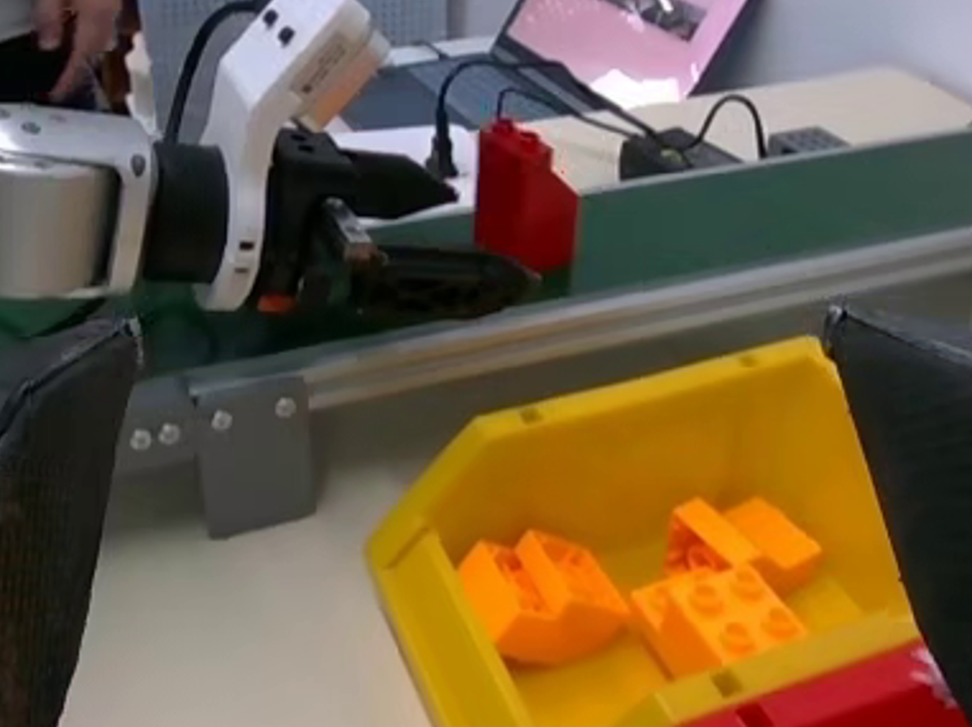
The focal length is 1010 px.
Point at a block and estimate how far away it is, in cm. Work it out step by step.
Position in the image: (700, 618)
Opposite edges: (644, 638), (775, 594)
Apparent size = sqrt((775 - 644)^2 + (638 - 594)^2) = 138 px
Actual size: about 4.5 cm
Depth = focal length * actual size / apparent size = 1010 * 4.5 / 138 = 32.9 cm
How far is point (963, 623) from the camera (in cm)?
8.0
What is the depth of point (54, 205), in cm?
32.0
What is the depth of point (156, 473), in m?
0.42
